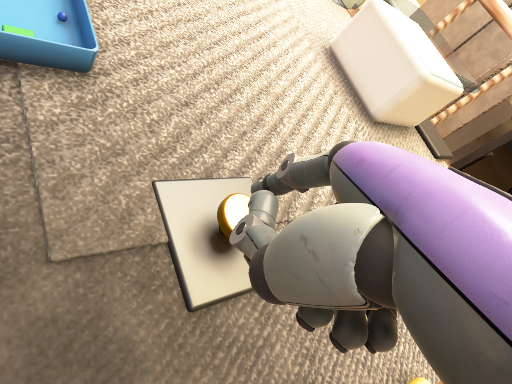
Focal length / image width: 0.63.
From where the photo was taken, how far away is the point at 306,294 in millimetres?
94

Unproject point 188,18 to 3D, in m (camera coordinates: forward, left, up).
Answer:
(0.541, 0.111, 0.284)

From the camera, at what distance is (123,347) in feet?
0.853

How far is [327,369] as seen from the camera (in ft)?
1.185

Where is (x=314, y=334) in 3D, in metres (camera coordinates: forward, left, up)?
(0.375, -0.066, -0.162)

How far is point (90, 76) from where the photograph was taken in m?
0.368

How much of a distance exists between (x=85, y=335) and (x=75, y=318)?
0.59 inches

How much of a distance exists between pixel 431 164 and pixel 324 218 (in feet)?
0.109

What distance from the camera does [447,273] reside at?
0.198ft

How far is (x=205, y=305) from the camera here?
310mm

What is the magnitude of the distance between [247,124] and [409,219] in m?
0.433

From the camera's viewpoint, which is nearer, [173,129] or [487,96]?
[173,129]

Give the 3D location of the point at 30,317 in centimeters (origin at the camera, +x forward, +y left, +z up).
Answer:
(23.6, 16.1, -9.0)

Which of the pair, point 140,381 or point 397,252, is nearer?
point 397,252

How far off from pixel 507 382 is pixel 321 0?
3.918ft

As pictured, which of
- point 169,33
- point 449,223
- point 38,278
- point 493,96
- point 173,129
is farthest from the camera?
point 493,96

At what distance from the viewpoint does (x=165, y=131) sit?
391mm

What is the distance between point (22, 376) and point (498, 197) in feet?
0.921

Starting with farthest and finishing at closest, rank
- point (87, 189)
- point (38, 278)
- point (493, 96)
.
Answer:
point (493, 96) → point (87, 189) → point (38, 278)

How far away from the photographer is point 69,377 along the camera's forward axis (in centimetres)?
23.2

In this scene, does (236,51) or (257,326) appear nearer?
(257,326)

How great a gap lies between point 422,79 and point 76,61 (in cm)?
63.7

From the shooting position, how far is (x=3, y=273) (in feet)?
0.785
